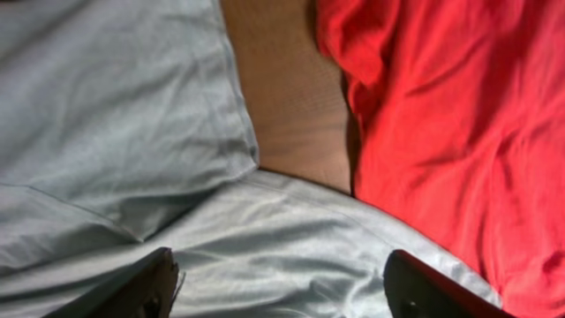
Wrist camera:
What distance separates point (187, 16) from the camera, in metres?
about 0.184 metres

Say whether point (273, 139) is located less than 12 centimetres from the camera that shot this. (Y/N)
N

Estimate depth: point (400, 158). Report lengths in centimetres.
about 23.4 centimetres

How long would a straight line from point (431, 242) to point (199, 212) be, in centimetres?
about 22.0 centimetres

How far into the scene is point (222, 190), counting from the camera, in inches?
about 9.2 inches

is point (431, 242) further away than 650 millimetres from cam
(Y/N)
N

